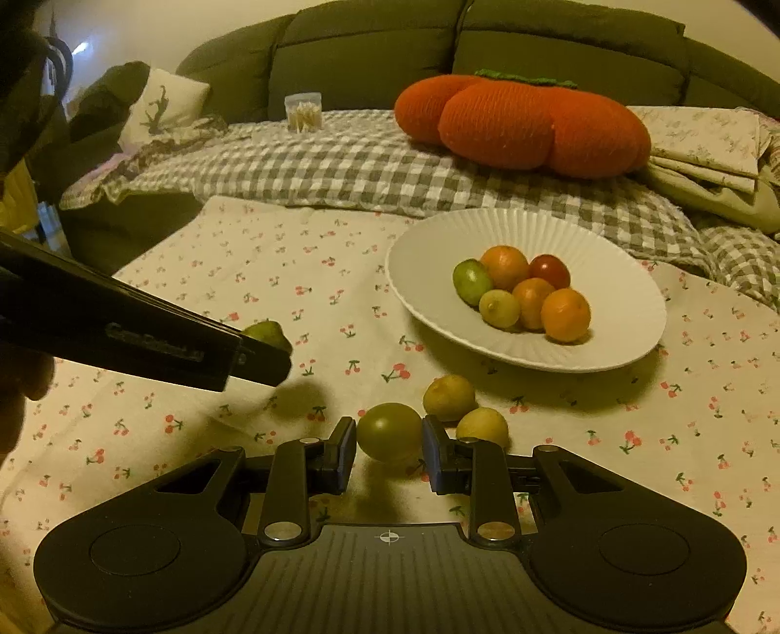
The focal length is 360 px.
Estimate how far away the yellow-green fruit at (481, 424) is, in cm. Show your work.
Actual size ≈ 2.5 cm
Opposite edges: (460, 420), (508, 430)
Apparent size = √((508 - 460)² + (430 - 420)²) = 49 px
Distance from the camera = focal length × actual size / apparent size = 360 × 2.5 / 49 = 18.4 cm
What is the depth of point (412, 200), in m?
0.388
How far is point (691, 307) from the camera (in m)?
0.262
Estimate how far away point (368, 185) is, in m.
0.407
